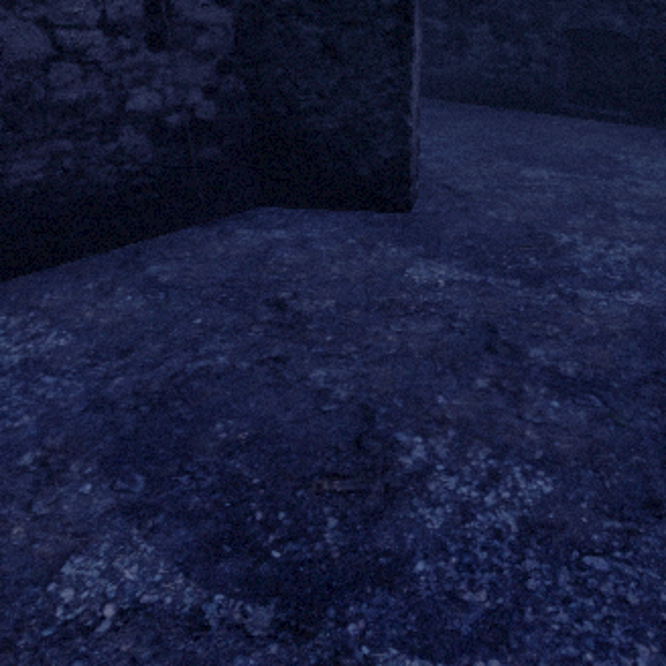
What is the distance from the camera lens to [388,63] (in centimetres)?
597

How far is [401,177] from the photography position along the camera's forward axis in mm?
6490

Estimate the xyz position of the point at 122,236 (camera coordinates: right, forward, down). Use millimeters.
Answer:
(-1874, 6210, -919)

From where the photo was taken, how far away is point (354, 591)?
107 inches

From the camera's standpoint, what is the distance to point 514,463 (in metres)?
3.27

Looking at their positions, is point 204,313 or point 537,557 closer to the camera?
point 537,557

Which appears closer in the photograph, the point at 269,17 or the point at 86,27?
the point at 86,27

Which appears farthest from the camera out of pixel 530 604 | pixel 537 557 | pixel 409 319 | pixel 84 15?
pixel 84 15

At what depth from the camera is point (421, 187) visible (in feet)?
24.4

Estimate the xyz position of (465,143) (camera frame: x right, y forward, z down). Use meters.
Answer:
(2.01, 9.27, -2.84)

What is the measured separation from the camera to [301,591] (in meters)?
2.75

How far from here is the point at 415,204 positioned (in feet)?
22.7

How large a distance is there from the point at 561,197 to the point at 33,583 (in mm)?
5990

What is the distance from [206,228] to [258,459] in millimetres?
3630

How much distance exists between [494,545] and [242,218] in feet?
15.6

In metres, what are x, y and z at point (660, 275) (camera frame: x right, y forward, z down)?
(2.72, 5.03, -0.48)

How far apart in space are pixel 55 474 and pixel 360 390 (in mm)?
1629

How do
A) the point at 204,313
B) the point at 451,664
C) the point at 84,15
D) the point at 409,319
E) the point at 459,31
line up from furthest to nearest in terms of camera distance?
the point at 459,31, the point at 84,15, the point at 204,313, the point at 409,319, the point at 451,664

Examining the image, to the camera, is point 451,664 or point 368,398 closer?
point 451,664

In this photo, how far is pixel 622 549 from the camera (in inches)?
108

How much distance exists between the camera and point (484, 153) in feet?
28.6

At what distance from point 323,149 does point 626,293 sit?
11.0 ft

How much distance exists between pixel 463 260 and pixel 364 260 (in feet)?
2.84
